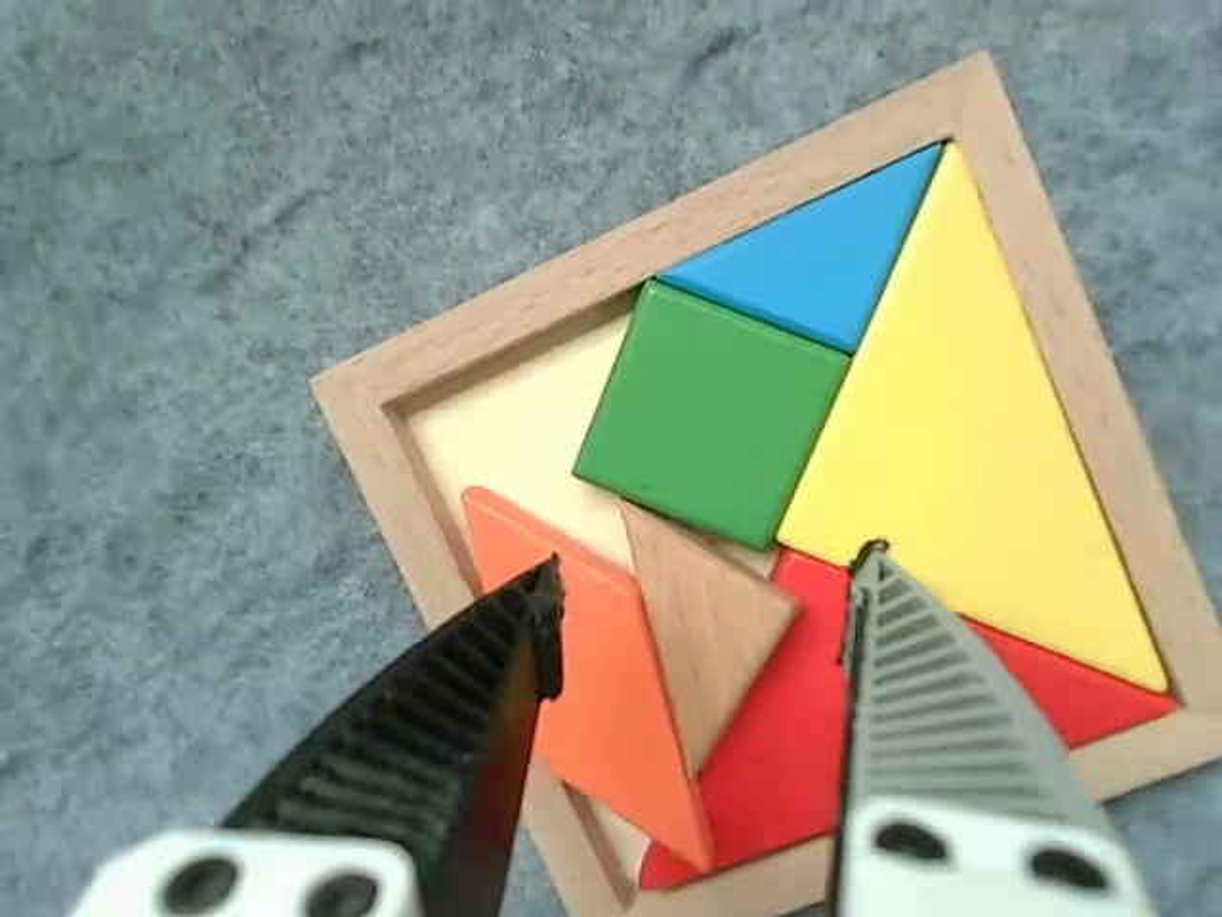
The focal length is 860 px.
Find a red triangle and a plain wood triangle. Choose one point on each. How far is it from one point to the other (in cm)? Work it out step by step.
Red triangle: pixel (804, 725), depth ≈ 14.6 cm
Plain wood triangle: pixel (707, 612), depth ≈ 14.5 cm
Gap in the image plane ≈ 2.5 cm
Depth gap = 14.6 - 14.5 = 0.1 cm
Distance = √(gap in the image plane² + depth gap²) = √(2.5² + 0.1²) = 2.5 cm
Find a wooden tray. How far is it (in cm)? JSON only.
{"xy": [365, 409], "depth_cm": 14.8}
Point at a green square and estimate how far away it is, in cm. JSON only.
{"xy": [715, 409], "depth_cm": 14.0}
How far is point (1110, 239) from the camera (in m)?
0.141
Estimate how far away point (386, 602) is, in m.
0.161
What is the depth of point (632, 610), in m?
0.147
